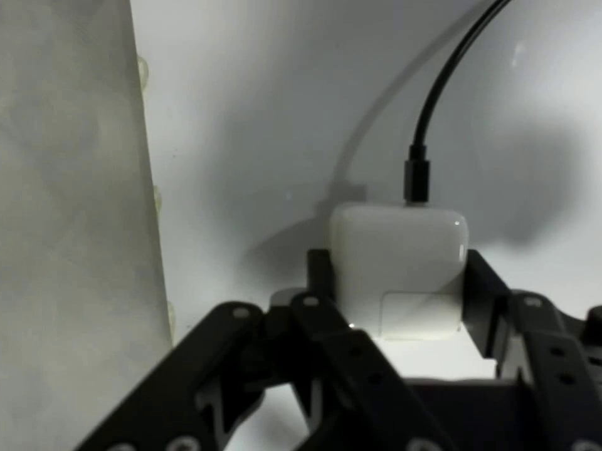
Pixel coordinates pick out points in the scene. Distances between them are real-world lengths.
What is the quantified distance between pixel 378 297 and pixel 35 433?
17.2cm

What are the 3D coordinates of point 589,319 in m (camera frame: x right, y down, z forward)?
(0.077, 0.025, 0.120)

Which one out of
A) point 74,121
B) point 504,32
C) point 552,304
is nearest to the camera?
point 552,304

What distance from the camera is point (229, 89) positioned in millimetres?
183

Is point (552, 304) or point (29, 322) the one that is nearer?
point (552, 304)

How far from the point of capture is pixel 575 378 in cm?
8.7

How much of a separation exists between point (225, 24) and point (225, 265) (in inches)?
3.75

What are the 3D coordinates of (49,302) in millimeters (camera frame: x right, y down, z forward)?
(-110, 34, 205)

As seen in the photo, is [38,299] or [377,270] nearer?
[377,270]

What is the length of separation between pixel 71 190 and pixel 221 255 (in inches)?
2.85

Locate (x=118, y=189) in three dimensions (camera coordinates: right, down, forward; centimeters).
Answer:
(-7.7, -1.5, 19.7)

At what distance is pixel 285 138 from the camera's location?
0.595ft

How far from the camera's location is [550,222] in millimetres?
173

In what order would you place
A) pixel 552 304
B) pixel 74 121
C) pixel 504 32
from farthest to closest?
pixel 74 121
pixel 504 32
pixel 552 304

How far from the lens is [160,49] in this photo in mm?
185

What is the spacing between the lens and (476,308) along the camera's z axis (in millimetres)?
145

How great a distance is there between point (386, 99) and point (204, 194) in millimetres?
81

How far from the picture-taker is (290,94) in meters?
0.180

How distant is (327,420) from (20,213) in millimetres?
177

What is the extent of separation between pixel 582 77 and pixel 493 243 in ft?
0.229

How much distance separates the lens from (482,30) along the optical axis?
0.172 m

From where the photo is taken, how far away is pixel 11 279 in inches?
8.13
